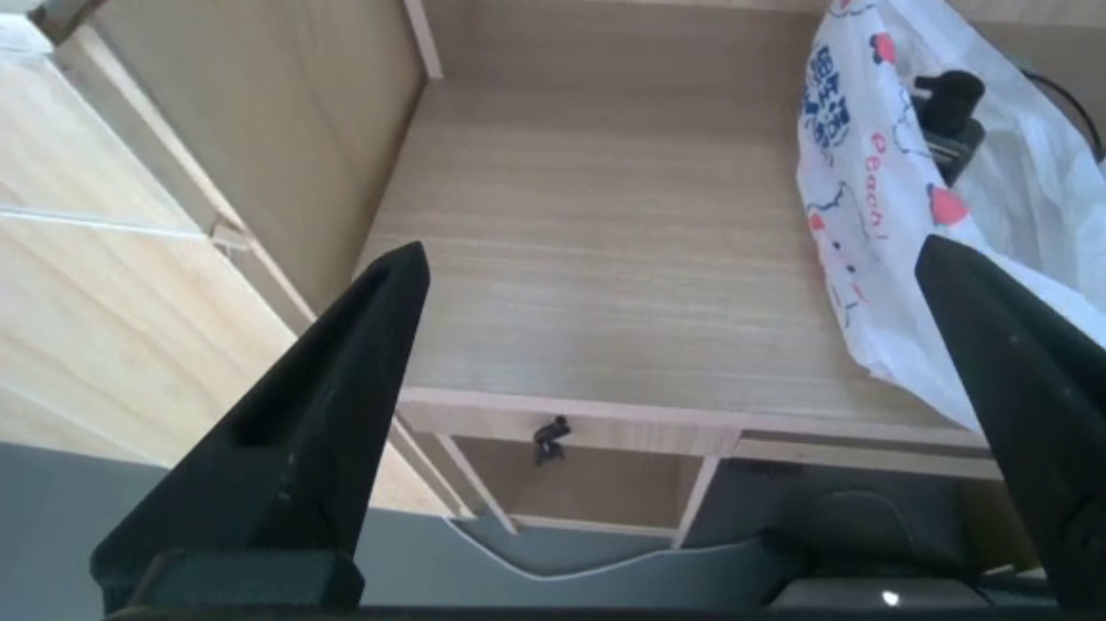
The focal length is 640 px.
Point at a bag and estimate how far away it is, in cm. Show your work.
Location: (1028, 211)
Opposite edges: (817, 252), (1062, 113)
Apparent size = sqrt((1062 - 817)^2 + (252 - 113)^2) = 282 px
Physical size: about 20.8 cm
Depth = focal length * physical size / apparent size = 640 * 20.8 / 282 = 47.2 cm
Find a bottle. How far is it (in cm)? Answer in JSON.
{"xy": [952, 132], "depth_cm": 40.7}
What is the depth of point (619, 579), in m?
0.931
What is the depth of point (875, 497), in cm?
99.0
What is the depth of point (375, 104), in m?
0.496
